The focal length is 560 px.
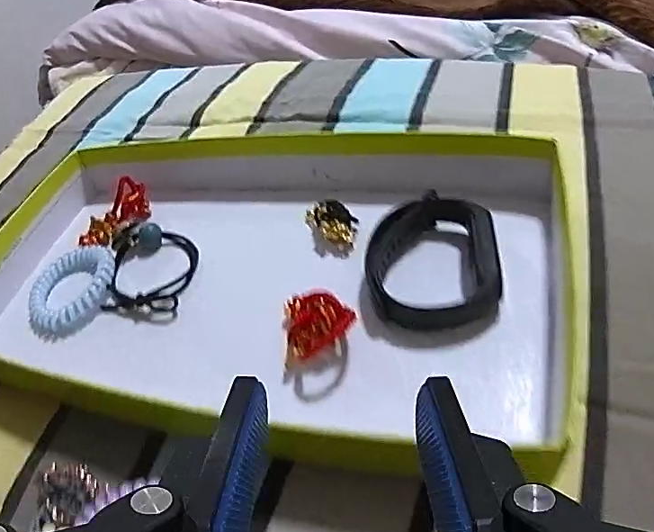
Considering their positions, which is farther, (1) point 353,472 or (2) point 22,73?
(2) point 22,73

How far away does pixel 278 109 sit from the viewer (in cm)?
35.7

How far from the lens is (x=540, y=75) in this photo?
0.339 metres

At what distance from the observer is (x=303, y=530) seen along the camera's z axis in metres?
0.165

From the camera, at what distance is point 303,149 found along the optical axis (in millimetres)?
276

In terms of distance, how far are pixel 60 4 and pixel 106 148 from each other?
1.269 m

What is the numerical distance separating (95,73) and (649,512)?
2.582 feet

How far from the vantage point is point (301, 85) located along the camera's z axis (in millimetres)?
372

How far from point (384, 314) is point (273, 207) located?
0.101m

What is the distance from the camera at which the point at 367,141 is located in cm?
26.3

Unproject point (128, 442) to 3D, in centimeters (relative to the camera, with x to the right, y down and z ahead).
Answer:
(-7.8, 6.9, 20.0)

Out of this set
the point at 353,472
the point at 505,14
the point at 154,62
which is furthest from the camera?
the point at 154,62

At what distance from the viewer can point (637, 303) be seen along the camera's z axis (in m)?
0.198

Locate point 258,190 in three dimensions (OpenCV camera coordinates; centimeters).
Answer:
(-3.7, -4.1, 29.7)

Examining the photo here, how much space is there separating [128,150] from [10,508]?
20.9cm

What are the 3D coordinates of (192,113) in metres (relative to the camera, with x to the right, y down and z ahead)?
(-0.097, -0.109, 0.380)

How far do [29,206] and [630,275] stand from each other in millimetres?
314

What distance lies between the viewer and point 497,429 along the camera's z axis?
0.176 m

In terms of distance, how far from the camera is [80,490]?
0.576 feet

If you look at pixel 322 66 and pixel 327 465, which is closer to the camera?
pixel 327 465

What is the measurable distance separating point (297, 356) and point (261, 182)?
0.384ft

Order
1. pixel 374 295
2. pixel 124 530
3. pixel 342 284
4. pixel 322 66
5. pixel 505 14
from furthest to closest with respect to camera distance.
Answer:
pixel 505 14 > pixel 322 66 > pixel 342 284 > pixel 374 295 > pixel 124 530

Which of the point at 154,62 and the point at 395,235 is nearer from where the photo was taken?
the point at 395,235
